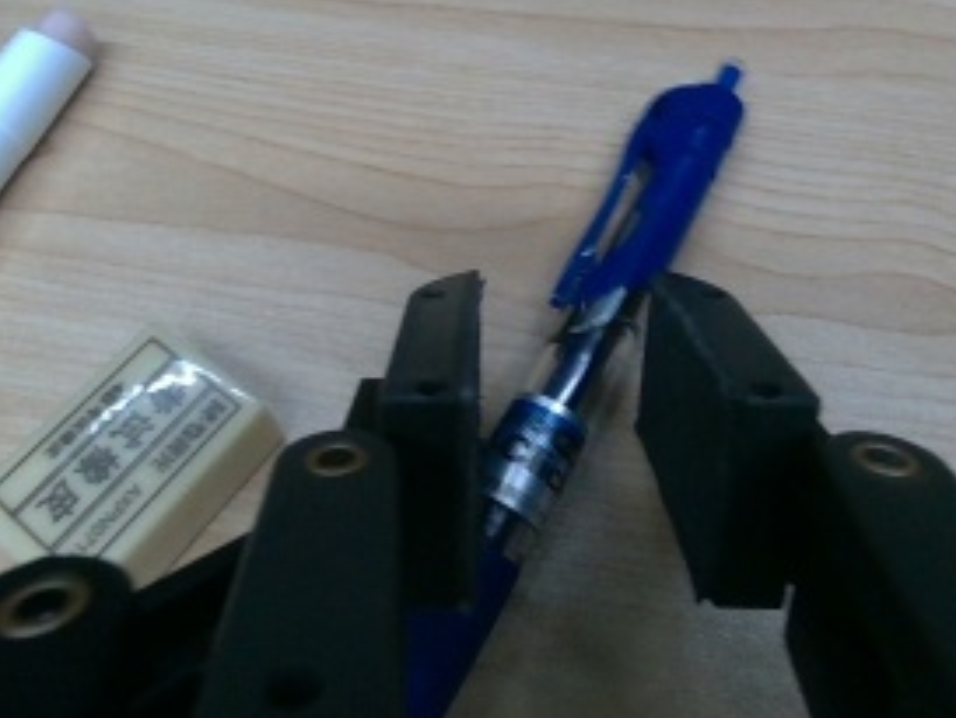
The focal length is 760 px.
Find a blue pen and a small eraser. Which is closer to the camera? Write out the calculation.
Blue pen: pixel (684, 134), depth ≈ 11.8 cm
Small eraser: pixel (131, 471), depth ≈ 9.5 cm
Compare the depths: 9.5 < 11.8
Answer: small eraser
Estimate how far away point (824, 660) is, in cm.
6.6
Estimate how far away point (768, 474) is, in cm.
7.1
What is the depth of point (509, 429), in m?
0.09
